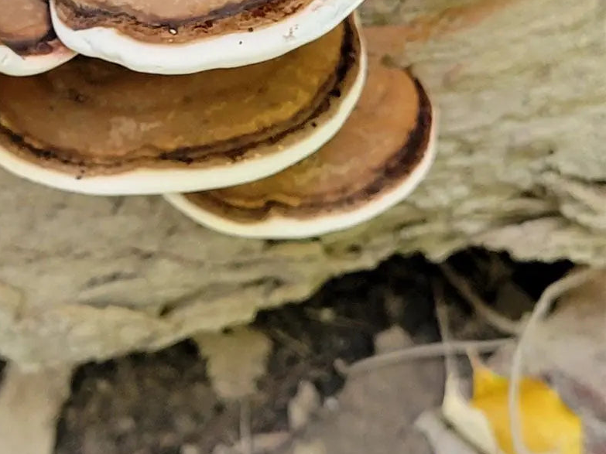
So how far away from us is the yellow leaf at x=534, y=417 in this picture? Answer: 40.4cm
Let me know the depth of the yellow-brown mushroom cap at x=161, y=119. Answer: 27.4cm
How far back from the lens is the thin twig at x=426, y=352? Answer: 43.7cm
